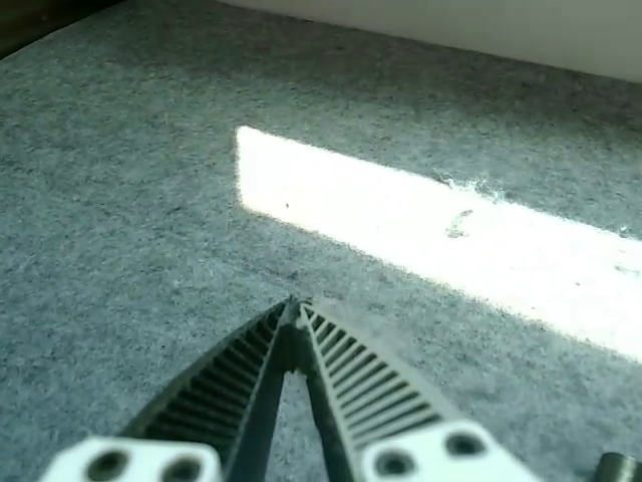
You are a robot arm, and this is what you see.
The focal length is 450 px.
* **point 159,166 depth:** 298 mm
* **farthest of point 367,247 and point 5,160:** Point 5,160
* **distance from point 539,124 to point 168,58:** 310 mm
